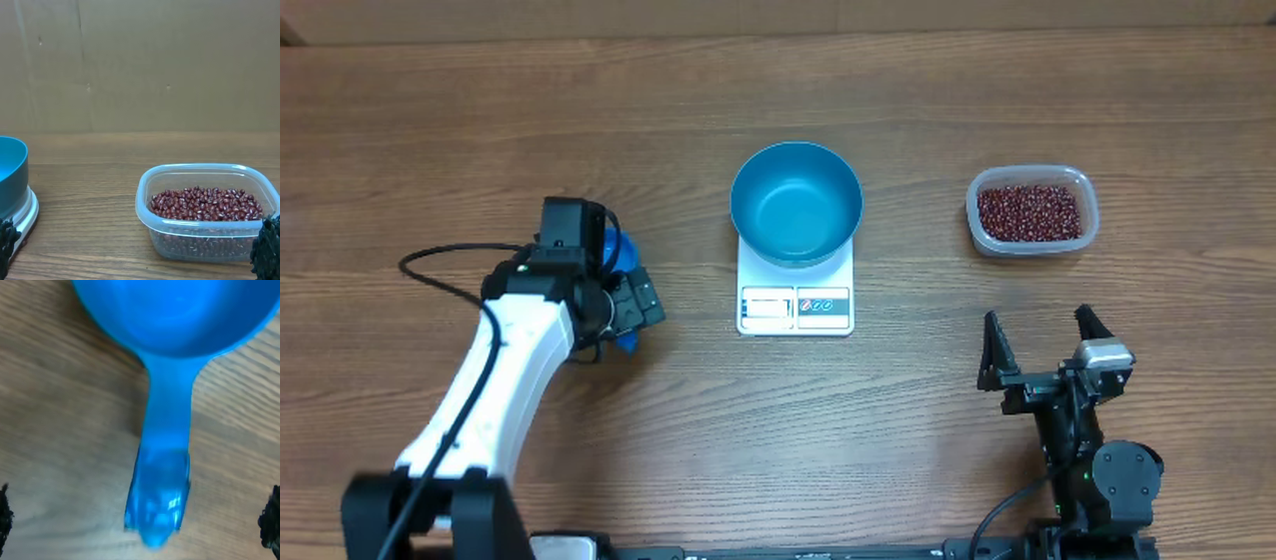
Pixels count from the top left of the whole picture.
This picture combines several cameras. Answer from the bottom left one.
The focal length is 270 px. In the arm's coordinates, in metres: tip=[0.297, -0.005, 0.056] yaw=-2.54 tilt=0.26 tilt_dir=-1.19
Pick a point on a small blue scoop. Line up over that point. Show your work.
Small blue scoop: pixel (171, 361)
Spot straight below the gripper: (137, 481)
Offset right in the picture ~ 0.013 m
Offset up in the picture ~ 0.051 m
Picture right, in the arm's axes = (cos(yaw), sin(yaw)) = (cos(-2.54), sin(-2.54)) = (-0.824, -0.566)
Picture up, in the arm's axes = (-sin(yaw), cos(yaw)) = (0.566, -0.824)
Move = offset right * picture right + offset up * picture up = 0.013 * (-0.824, -0.566) + 0.051 * (0.566, -0.824) = (0.018, -0.049) m
Goal = tip + move = (0.297, -0.005) + (0.018, -0.049) = (0.315, -0.054) m
Distance to move = sqrt(0.018**2 + (-0.049)**2) = 0.052 m
Lined up before moving (within 0.02 m)? 0.052 >= 0.02, so no
